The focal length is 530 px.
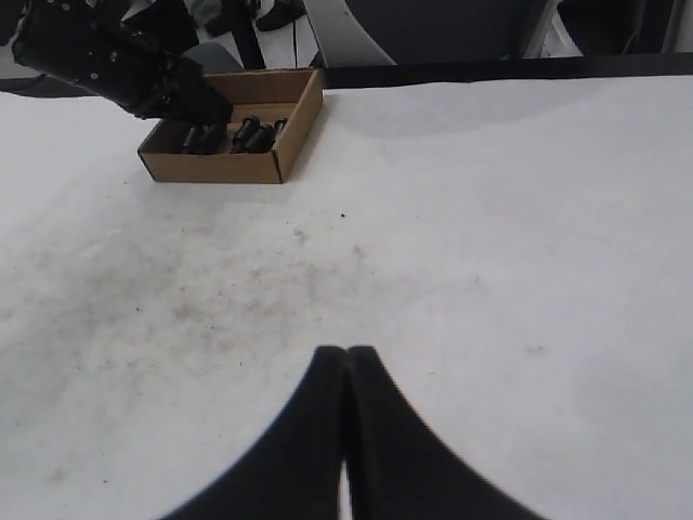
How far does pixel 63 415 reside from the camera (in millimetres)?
378

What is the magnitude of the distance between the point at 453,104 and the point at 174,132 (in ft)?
1.005

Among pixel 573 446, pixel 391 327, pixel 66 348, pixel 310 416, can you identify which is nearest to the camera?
pixel 310 416

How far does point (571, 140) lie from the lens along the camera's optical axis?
19.66 inches

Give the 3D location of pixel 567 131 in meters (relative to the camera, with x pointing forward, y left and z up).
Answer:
(0.510, -0.209, 0.100)

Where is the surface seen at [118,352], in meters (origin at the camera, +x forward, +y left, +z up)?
(0.410, 0.176, -0.089)

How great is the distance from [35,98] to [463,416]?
754mm

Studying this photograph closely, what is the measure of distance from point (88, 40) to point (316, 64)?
343 mm

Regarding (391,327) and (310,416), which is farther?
(391,327)

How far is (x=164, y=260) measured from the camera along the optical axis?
1.567 ft

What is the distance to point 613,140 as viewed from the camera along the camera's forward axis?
0.488m

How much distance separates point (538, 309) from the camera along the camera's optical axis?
14.67 inches

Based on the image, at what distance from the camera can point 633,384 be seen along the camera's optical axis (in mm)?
323

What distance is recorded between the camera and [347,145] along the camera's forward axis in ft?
1.826

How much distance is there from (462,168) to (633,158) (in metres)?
0.145

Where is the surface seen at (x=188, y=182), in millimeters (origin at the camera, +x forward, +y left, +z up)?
(558, 167, 56)

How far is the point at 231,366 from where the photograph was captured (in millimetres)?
383

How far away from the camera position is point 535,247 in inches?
16.25

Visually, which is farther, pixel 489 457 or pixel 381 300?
pixel 381 300

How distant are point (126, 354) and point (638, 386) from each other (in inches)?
13.91

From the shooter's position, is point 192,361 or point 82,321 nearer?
point 192,361

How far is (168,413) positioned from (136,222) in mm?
224

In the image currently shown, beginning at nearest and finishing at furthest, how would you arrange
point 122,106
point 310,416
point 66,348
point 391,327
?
point 310,416
point 391,327
point 66,348
point 122,106
